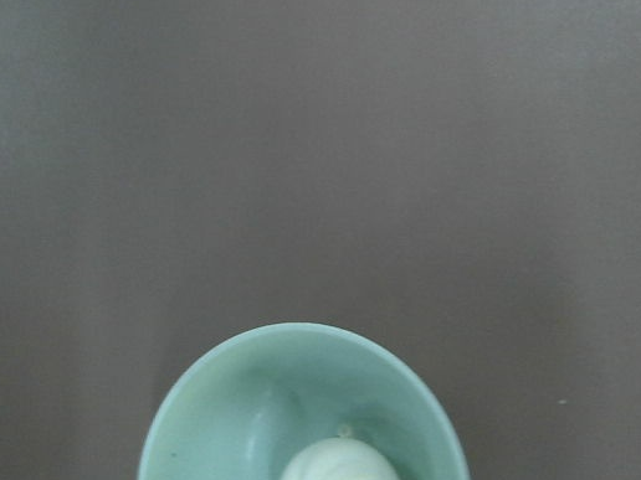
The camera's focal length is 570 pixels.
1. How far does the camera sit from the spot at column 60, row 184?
Roughly 323 mm
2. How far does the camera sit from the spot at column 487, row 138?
Roughly 276 mm
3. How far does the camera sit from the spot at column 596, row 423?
Roughly 247 mm
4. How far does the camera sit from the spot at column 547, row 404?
Roughly 252 mm
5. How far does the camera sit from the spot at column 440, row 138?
Roughly 280 mm
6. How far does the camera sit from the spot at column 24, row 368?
Roughly 306 mm
